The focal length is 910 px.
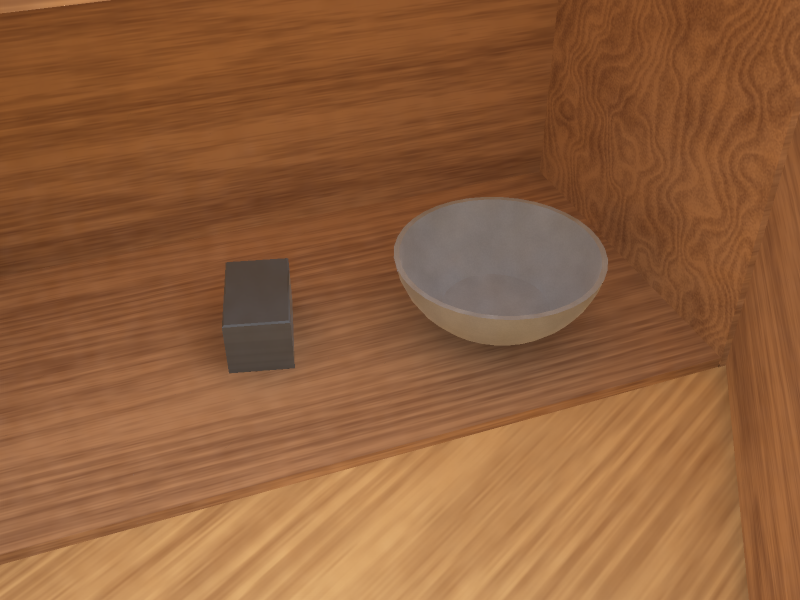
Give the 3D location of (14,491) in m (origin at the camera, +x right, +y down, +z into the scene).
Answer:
(-0.172, 0.085, 0.405)

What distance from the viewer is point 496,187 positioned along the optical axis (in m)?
0.611

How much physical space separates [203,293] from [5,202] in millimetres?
120

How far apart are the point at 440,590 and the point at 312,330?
171 mm

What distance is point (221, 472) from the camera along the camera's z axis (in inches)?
16.29

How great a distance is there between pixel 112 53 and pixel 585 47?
268mm

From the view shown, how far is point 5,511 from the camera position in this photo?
39.6 centimetres

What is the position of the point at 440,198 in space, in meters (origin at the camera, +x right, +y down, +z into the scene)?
(0.027, -0.067, 0.600)

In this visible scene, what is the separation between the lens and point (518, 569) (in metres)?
0.380

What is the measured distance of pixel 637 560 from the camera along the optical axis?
38.3cm

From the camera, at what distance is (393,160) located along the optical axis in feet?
1.905

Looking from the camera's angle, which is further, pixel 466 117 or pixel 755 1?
pixel 466 117

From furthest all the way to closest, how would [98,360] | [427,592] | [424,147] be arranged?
[424,147], [98,360], [427,592]

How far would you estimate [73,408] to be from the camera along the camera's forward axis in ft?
1.464

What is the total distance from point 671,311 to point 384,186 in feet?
0.652

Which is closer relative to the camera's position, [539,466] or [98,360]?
[539,466]

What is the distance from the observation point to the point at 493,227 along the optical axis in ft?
1.733
